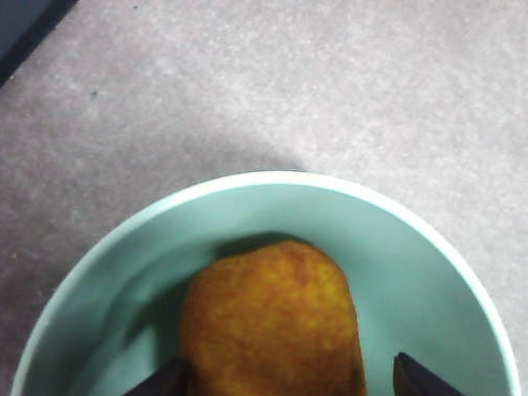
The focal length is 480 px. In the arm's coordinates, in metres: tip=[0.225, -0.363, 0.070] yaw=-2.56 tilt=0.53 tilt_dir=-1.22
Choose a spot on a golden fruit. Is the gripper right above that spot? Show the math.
Golden fruit: pixel (271, 363)
Where the gripper would land: (296, 369)
Error right in the image ≈ -0.007 m
Error up in the image ≈ 0.001 m
Image right, in the arm's axes = (cos(yaw), sin(yaw)) = (cos(-2.56), sin(-2.56)) = (-0.836, -0.549)
Image up, in the arm's axes = (-sin(yaw), cos(yaw)) = (0.549, -0.836)
Move = error right * image right + error up * image up = -0.007 * (-0.836, -0.549) + 0.001 * (0.549, -0.836) = (0.006, 0.003) m
Goal = tip + move = (0.225, -0.363) + (0.006, 0.003) = (0.231, -0.360) m
Length of the move = sqrt(0.006^2 + 0.003^2) = 0.007 m
Lined up (within 0.02 m)? 0.007 < 0.02, so yes
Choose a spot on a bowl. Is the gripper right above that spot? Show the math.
Bowl: pixel (452, 306)
Where the gripper would land: (296, 369)
Error right in the image ≈ 0.043 m
Error up in the image ≈ 0.016 m
Image right, in the arm's axes = (cos(yaw), sin(yaw)) = (cos(-2.56), sin(-2.56)) = (-0.836, -0.549)
Image up, in the arm's axes = (-sin(yaw), cos(yaw)) = (0.549, -0.836)
Move = error right * image right + error up * image up = 0.043 * (-0.836, -0.549) + 0.016 * (0.549, -0.836) = (-0.027, -0.037) m
Goal = tip + move = (0.225, -0.363) + (-0.027, -0.037) = (0.198, -0.400) m
Length of the move = sqrt((-0.027)^2 + (-0.037)^2) = 0.046 m
Lined up (within 0.02 m)? 0.046 >= 0.02, so no
